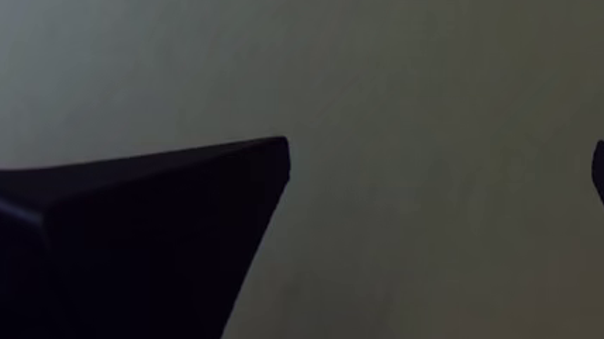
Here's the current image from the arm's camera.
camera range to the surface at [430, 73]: 41.2 cm
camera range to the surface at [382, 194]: 45.2 cm
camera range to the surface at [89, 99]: 51.0 cm
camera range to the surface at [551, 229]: 42.3 cm
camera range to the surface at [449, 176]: 43.2 cm
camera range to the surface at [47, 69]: 51.9 cm
